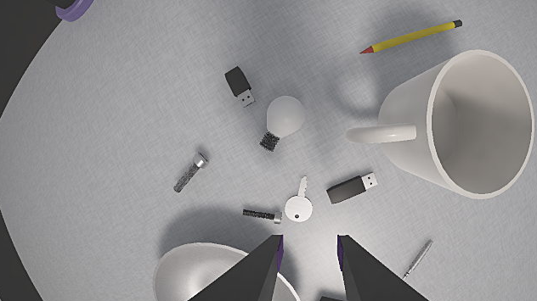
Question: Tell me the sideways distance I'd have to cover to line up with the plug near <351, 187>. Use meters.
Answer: It's 0.035 m to the right.

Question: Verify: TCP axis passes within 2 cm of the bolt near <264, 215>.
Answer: no

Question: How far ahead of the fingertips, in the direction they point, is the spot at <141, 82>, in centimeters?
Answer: Estimated 7.2 cm.

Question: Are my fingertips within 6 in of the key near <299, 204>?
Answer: yes

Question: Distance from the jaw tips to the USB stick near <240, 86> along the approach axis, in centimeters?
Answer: I'd say 6.3 cm.

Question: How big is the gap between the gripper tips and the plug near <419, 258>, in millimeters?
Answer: roughly 139 mm

